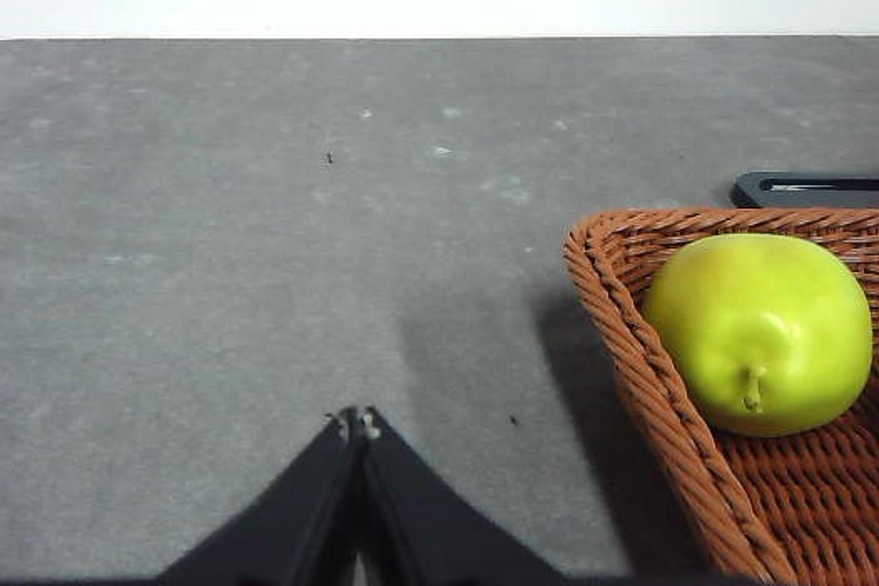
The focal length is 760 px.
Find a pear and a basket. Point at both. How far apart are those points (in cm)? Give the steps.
Pear: at (759, 328), depth: about 23.6 cm
Basket: at (645, 381), depth: about 22.7 cm
Gap in the image plane: about 4.1 cm
Depth gap = 23.6 - 22.7 = 0.9 cm
Distance = sqrt(gap in the image plane^2 + depth gap^2) = sqrt(4.1^2 + 0.9^2) = 4.2 cm
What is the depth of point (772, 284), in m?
0.242
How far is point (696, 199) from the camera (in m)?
0.463
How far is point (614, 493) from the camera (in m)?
0.272
